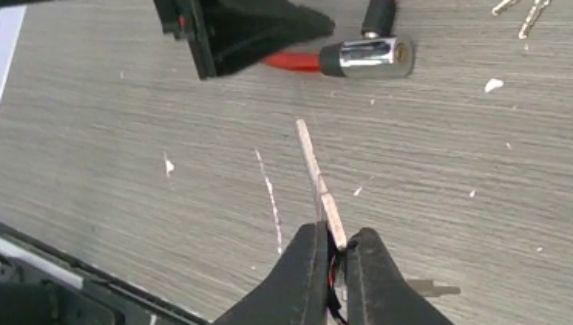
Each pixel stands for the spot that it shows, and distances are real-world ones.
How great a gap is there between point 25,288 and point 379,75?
356mm

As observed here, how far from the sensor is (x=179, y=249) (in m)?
0.52

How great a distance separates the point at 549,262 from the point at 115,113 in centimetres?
41.4

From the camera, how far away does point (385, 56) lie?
40.2 centimetres

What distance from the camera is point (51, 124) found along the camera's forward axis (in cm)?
68.4

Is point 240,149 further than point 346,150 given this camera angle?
Yes

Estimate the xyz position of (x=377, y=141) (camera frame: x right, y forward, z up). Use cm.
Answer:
(5.8, 41.6, 1.3)

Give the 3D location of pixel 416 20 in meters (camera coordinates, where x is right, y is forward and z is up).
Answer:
(0.082, 0.414, 0.089)

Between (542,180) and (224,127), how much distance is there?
25.2cm

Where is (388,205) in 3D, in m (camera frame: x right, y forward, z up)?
(0.063, 0.402, -0.026)

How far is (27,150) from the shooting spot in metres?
0.71

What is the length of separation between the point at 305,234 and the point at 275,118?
0.35 metres

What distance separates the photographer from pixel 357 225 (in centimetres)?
41.4

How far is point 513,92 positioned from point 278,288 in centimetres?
29.1

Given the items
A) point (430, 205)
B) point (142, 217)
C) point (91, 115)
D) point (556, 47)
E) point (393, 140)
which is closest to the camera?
point (556, 47)

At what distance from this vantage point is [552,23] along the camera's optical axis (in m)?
0.35

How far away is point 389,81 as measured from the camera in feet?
1.37

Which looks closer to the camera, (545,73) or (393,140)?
(545,73)

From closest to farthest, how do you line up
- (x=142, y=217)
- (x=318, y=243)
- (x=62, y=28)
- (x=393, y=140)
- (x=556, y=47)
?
(x=318, y=243), (x=556, y=47), (x=393, y=140), (x=142, y=217), (x=62, y=28)

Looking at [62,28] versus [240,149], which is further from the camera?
[62,28]

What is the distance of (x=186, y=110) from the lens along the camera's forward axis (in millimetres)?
549

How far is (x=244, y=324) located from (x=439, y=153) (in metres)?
0.31

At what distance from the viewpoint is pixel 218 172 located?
20.00 inches
